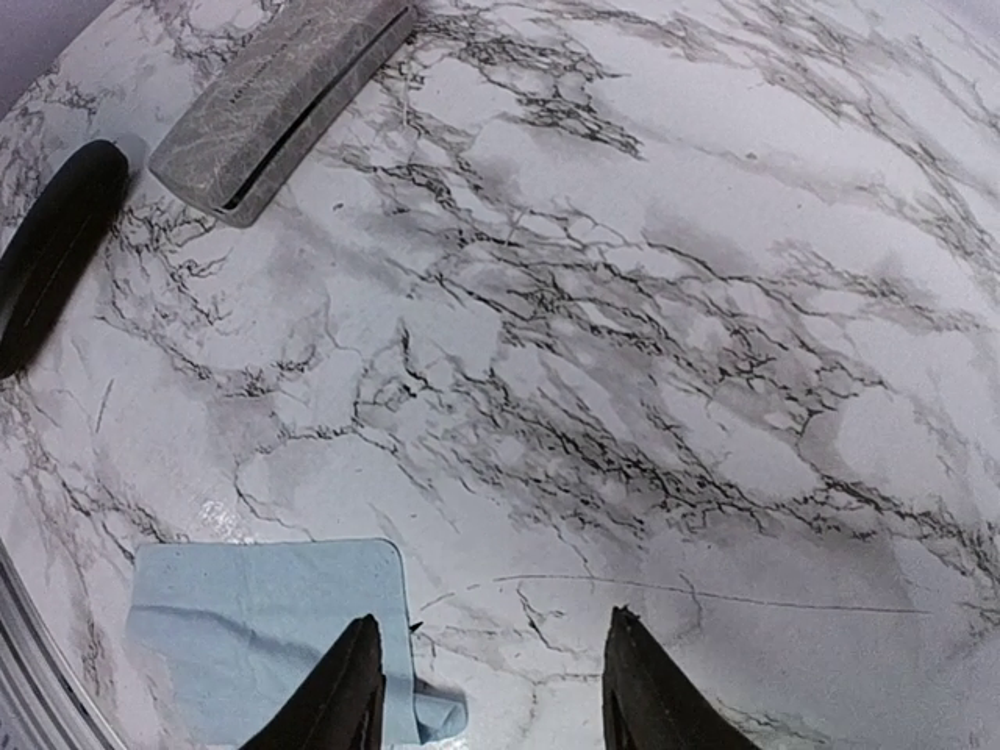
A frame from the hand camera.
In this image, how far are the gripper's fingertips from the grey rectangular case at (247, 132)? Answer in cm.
23.1 centimeters

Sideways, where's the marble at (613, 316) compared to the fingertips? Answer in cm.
Right 5.0 centimeters

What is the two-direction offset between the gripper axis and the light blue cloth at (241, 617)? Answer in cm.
Left 10.3 centimeters; down 8.9 centimeters

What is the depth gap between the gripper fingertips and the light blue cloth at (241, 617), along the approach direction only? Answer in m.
0.067 meters

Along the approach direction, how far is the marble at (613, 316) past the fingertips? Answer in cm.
13.8 centimeters

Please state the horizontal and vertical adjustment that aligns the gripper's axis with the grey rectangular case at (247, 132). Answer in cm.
Left 11.0 centimeters; up 9.2 centimeters

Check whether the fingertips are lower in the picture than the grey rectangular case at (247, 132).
Yes

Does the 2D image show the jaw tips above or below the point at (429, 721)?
Above

